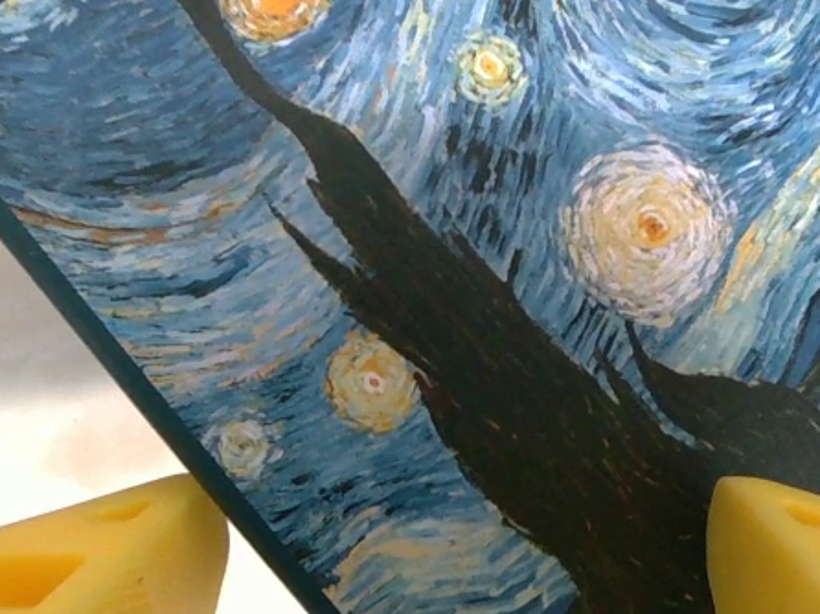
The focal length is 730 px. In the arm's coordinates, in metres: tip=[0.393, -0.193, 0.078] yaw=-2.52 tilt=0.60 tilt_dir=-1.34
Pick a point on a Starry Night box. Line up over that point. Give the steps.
Starry Night box: at (506, 175)
Spot straight below the gripper: (466, 514)
Error right in the picture: about 0.002 m
Error up in the picture: about 0.042 m
Picture right, in the arm's axes = (cos(yaw), sin(yaw)) = (cos(-2.52), sin(-2.52)) = (-0.813, -0.582)
Picture up, in the arm's axes = (-sin(yaw), cos(yaw)) = (0.582, -0.813)
Move = error right * picture right + error up * picture up = 0.002 * (-0.813, -0.582) + 0.042 * (0.582, -0.813) = (0.023, -0.035) m
Goal = tip + move = (0.393, -0.193) + (0.023, -0.035) = (0.416, -0.228) m
Length of the move = sqrt(0.023^2 + (-0.035)^2) = 0.042 m
Lined up before the move (within 0.02 m)? 0.042 >= 0.02, so no
